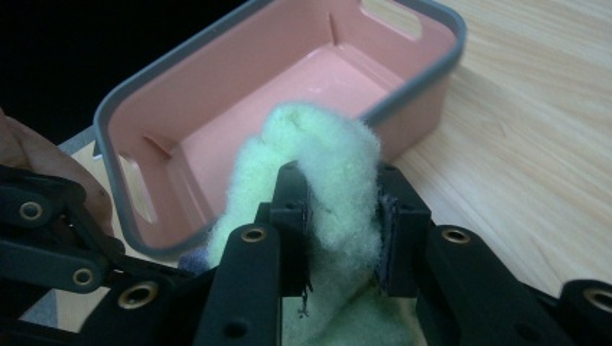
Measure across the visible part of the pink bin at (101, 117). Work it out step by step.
Real span ≈ 27.2 cm
Opposite edges: (108, 175), (460, 18)
Span in pixels = sqrt((460 - 108)^2 + (175 - 18)^2) = 385 px
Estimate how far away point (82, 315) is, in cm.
27.4
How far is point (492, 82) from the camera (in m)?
0.287
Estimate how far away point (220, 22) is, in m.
0.296
